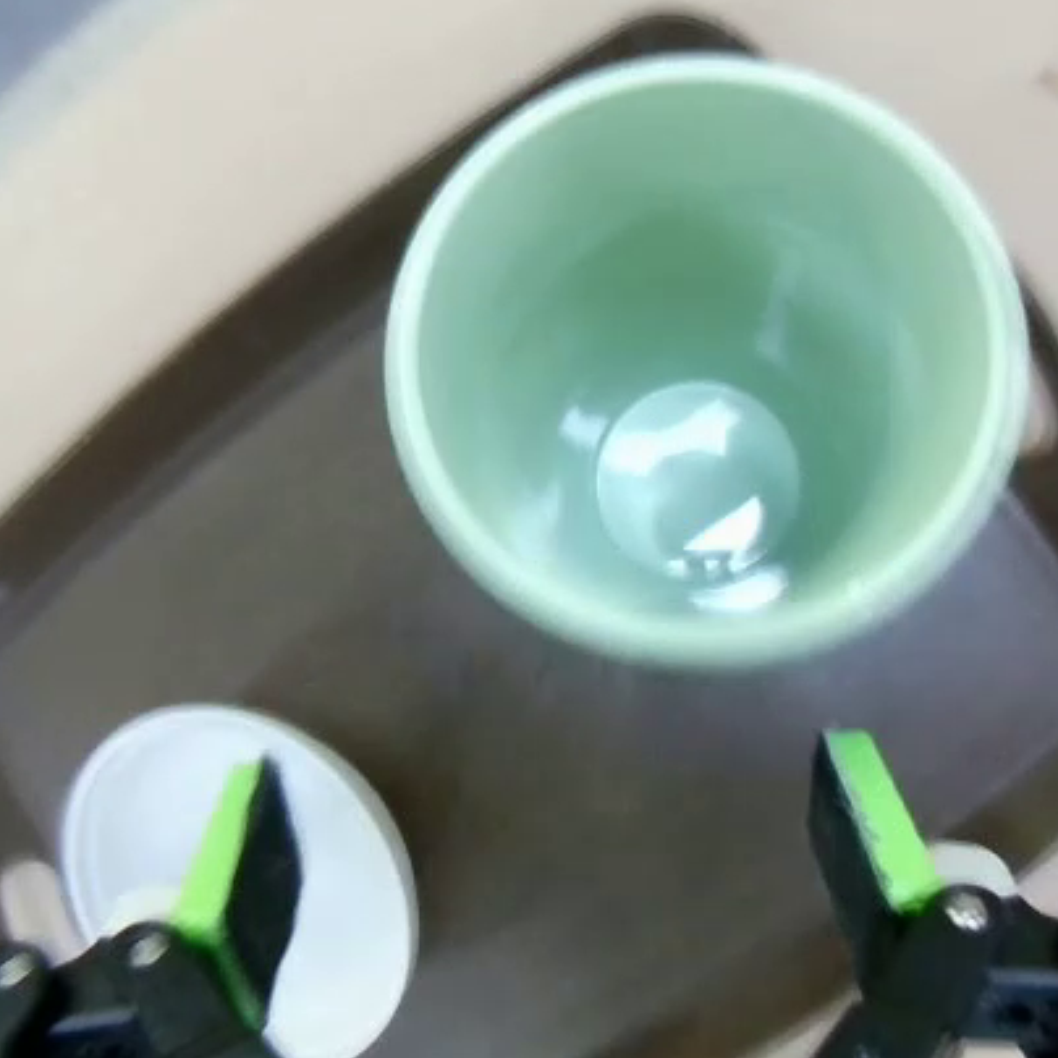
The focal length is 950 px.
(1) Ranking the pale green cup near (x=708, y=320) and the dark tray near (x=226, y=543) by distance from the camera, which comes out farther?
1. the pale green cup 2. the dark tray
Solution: 2
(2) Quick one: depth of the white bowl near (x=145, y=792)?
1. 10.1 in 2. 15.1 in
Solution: 1
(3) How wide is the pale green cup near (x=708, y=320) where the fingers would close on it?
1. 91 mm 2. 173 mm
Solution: 1
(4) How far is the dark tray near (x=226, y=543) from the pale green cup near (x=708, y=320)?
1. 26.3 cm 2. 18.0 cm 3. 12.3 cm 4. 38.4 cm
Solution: 2
